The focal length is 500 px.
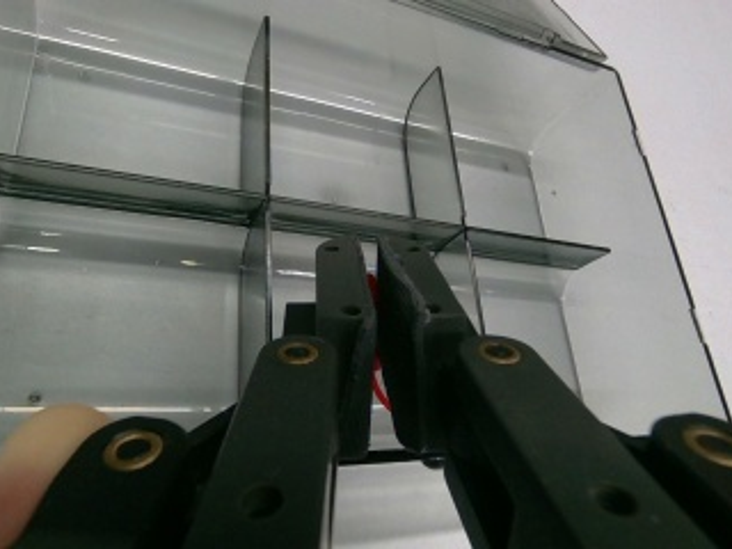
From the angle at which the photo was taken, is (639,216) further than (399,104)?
No

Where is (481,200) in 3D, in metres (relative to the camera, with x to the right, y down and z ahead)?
(0.043, -0.028, 0.189)

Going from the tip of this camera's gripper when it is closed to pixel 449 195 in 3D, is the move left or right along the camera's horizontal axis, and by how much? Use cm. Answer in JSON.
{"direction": "right", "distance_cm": 2.2}

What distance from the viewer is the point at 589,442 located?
0.057m

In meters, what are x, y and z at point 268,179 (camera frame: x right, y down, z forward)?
(-0.024, -0.024, 0.122)

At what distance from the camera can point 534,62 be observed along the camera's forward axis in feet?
0.566

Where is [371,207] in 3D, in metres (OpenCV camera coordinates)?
(0.002, -0.022, 0.164)

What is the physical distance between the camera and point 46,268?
4.52 inches

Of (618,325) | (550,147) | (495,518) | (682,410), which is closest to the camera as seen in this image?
(495,518)

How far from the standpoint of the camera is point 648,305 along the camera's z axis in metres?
0.157

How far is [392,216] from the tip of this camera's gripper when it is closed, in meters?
0.030

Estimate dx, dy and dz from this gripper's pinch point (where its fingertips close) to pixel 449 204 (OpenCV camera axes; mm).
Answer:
(22, -23, 40)

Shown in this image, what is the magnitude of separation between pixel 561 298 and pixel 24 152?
0.176m

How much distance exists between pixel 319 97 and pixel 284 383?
129mm

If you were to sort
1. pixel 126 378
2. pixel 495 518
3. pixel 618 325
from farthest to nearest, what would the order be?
1. pixel 618 325
2. pixel 126 378
3. pixel 495 518

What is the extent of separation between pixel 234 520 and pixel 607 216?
0.164m

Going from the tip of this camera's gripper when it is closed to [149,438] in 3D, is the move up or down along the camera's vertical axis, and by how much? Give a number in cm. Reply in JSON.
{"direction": "down", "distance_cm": 1.8}

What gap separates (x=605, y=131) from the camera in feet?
0.581

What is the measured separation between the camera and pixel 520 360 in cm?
7.1

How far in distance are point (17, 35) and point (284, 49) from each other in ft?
0.261

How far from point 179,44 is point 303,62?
0.134ft

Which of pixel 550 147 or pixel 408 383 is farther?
pixel 550 147

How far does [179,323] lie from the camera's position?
4.90 inches

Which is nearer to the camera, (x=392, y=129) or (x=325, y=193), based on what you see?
(x=325, y=193)

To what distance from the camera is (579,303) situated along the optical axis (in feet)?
0.590

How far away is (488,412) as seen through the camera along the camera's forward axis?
0.063 meters
